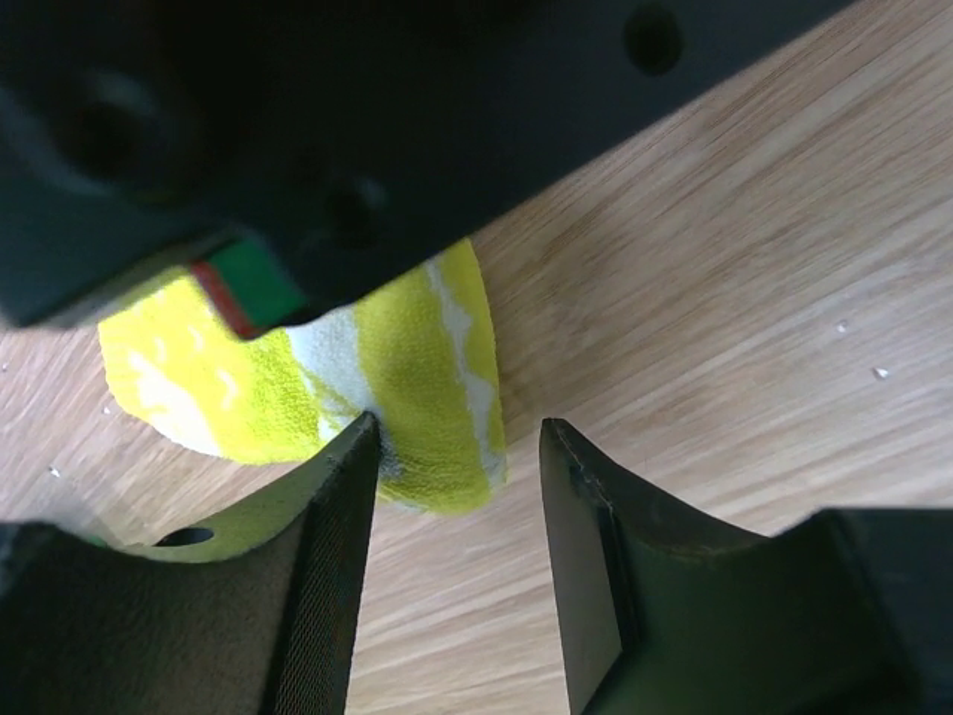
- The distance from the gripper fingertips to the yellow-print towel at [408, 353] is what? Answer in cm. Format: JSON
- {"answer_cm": 3}
